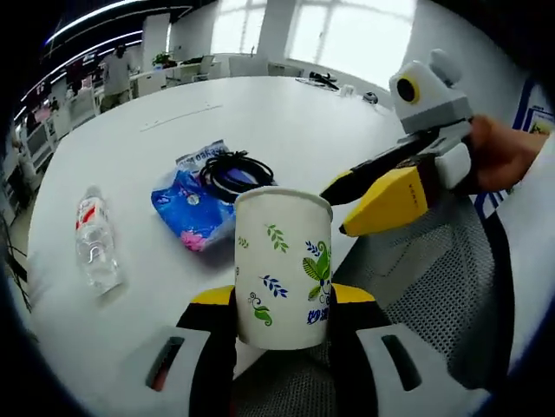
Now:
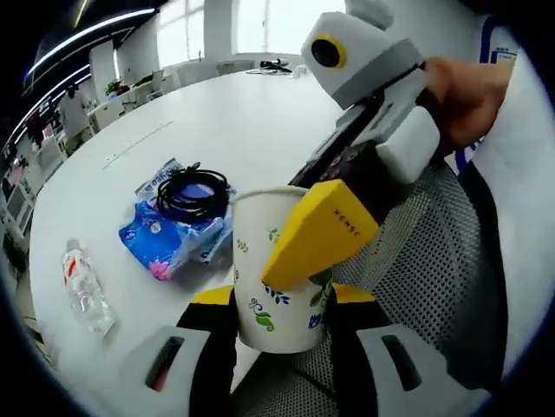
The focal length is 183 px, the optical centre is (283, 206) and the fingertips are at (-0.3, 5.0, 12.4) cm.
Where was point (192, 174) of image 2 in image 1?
[238, 159]
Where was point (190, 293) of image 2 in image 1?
[216, 273]
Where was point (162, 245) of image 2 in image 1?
[198, 218]
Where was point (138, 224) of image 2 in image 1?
[174, 192]
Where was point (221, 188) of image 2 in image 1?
[266, 180]
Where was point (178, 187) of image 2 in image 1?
[223, 167]
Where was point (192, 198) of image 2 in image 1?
[240, 181]
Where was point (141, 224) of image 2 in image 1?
[178, 193]
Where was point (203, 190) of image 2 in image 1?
[247, 178]
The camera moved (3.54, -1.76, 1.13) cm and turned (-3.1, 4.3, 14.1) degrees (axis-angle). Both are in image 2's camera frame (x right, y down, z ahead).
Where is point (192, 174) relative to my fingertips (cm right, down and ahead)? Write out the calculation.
Match in image 1: (238, 159)
Lens distortion: too large to triangulate
Depth ~ 27.0 cm
Right of the camera ~ -14.9 cm
Down from the camera ~ -5.3 cm
Offset = (right, down, depth) - fingertips = (-14.9, -5.3, 27.0) - (-0.3, 5.0, 12.4) = (-14.6, -10.3, 14.6) cm
If I closed now, would that point be between the fingertips? no
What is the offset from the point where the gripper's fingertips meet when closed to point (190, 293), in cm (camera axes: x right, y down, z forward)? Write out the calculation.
Match in image 1: (216, 273)
Lens distortion: too large to triangulate
Depth ~ 17.2 cm
Right of the camera ~ -10.6 cm
Down from the camera ~ 9.8 cm
Offset = (right, down, depth) - fingertips = (-10.6, 9.8, 17.2) - (-0.3, 5.0, 12.4) = (-10.3, 4.8, 4.8) cm
If I closed now, would that point be between the fingertips? no
